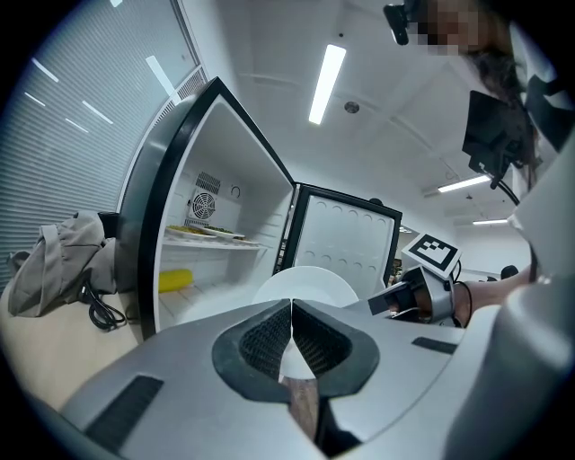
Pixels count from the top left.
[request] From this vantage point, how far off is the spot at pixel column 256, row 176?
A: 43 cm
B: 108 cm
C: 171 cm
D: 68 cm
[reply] A: 43 cm
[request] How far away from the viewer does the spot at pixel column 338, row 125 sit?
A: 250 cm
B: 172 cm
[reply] A: 250 cm
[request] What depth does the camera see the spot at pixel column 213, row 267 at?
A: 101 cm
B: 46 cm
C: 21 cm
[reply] B: 46 cm
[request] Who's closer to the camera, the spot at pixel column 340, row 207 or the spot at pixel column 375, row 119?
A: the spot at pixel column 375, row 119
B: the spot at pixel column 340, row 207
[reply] B: the spot at pixel column 340, row 207
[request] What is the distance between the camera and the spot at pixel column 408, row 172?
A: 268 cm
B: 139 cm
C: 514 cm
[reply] A: 268 cm
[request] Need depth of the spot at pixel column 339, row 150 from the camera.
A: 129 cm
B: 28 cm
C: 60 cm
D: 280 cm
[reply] D: 280 cm
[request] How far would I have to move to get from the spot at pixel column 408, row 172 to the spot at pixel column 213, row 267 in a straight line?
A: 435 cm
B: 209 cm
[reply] A: 435 cm
